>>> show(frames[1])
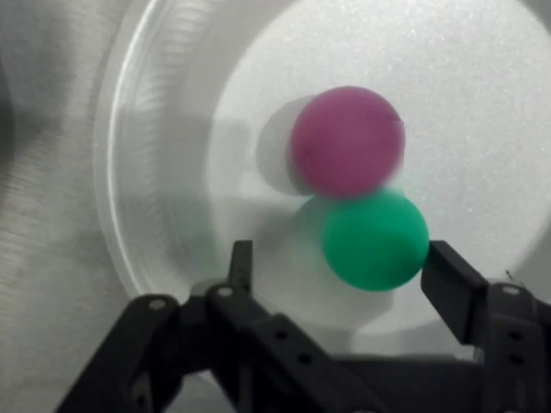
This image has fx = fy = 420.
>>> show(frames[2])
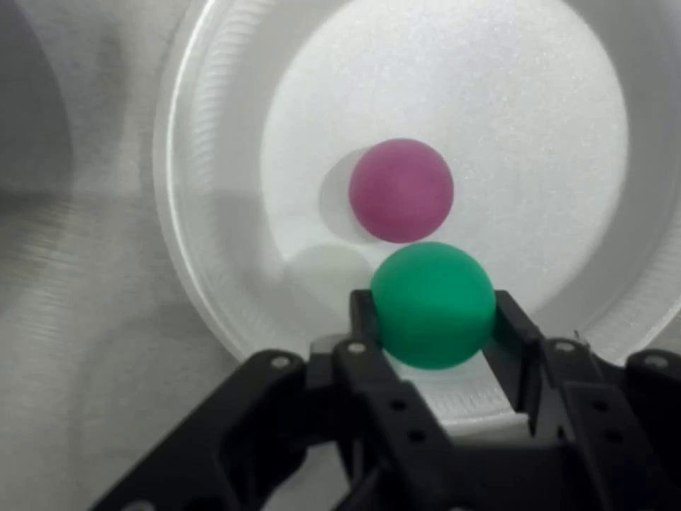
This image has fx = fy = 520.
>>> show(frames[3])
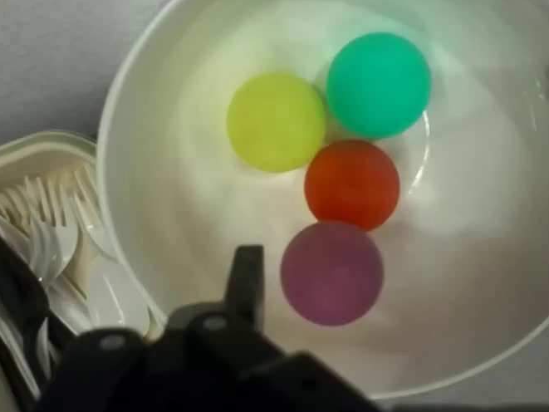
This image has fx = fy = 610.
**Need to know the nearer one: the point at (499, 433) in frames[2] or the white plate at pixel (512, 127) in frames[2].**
white plate at pixel (512, 127) in frames[2]

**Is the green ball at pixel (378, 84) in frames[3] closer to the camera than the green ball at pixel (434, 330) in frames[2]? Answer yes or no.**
No.

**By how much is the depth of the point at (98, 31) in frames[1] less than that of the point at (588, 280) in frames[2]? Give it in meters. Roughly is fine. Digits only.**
0.09

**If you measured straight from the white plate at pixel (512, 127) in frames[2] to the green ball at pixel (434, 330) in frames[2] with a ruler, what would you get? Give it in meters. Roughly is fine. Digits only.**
0.11

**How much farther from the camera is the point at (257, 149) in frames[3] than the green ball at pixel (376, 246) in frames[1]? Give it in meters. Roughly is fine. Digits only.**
0.08

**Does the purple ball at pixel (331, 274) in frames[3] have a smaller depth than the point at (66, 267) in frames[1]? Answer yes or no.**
No.

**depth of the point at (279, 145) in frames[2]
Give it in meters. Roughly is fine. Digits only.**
0.21

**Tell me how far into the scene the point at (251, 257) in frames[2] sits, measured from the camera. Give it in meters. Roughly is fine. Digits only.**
0.22

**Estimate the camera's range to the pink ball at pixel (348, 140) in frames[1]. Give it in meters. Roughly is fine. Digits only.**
0.14

